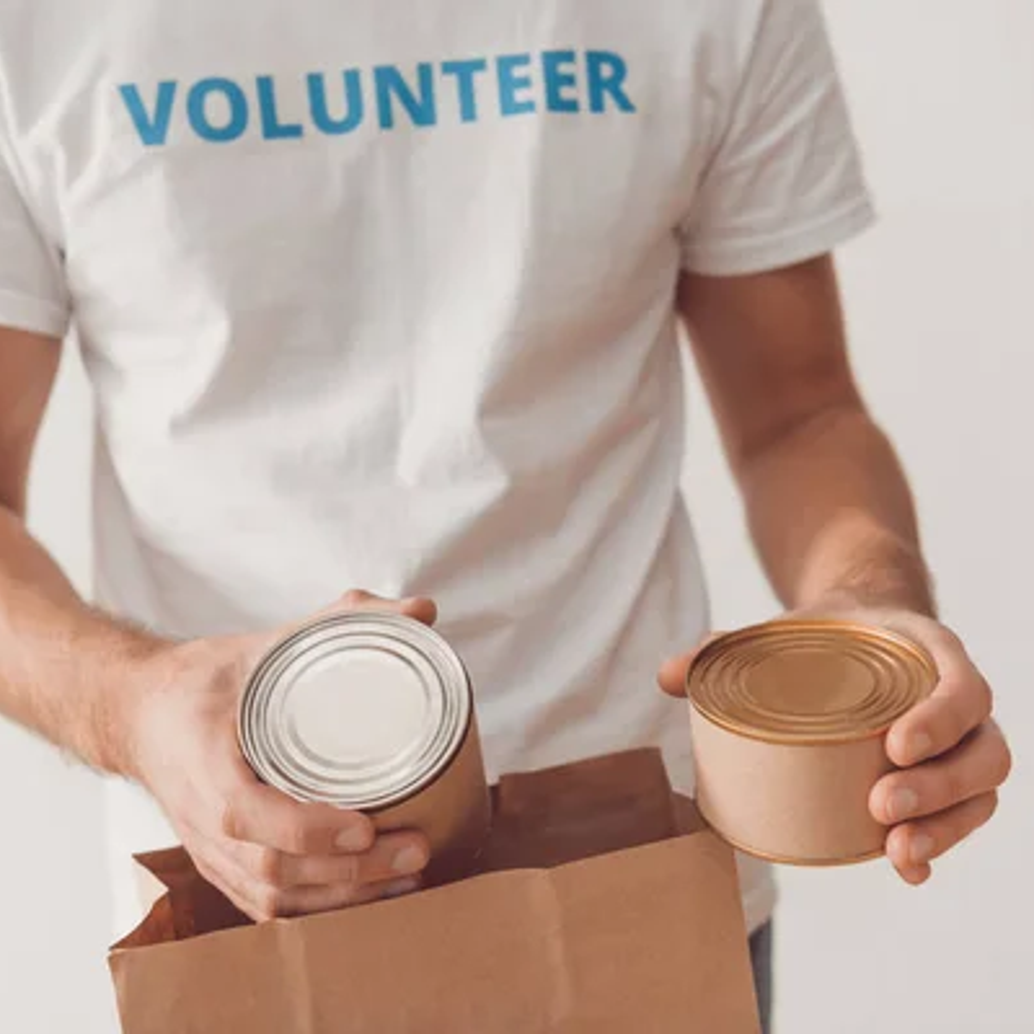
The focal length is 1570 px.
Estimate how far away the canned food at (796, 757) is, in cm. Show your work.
Opposite edges: (685, 681), (938, 681)
True span ≈ 9.9 cm
Apparent span = 938 − 685 = 253 px
Depth = focal length × true span ÷ apparent span = 1570 × 9.9 ÷ 253 = 61.4 cm
